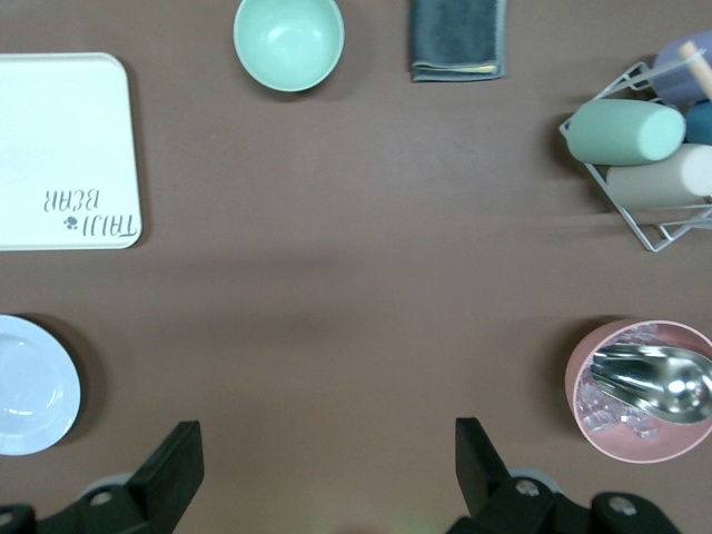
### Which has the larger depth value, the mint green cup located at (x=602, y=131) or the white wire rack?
the white wire rack

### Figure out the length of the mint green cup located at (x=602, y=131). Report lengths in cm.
12.5 cm

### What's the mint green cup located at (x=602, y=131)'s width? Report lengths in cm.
7.0 cm

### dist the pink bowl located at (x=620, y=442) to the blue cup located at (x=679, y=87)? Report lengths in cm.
46.5 cm

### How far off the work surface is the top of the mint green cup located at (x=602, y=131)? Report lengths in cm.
15.7 cm

